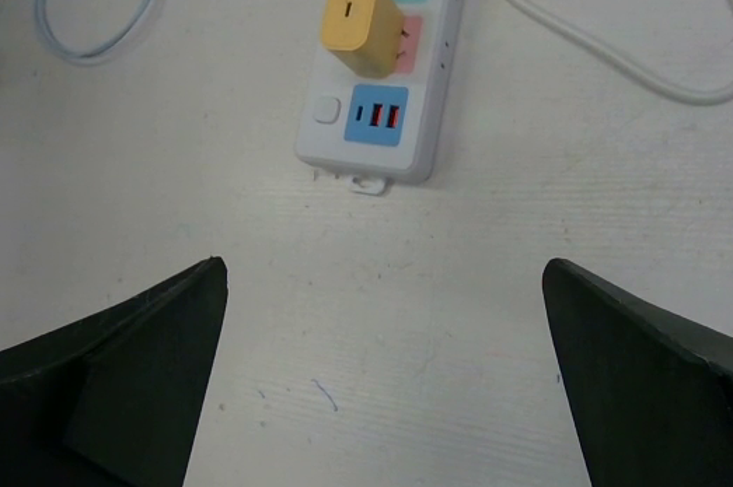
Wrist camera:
Q: Would moving right or moving left take the gripper away from the white power strip?
A: right
Q: In the camera image, which side of the hand is the yellow plug on: right or left?
A: left
Q: Vertical direction only, in the image: which way is the yellow plug from the white power strip, up or down?
A: up
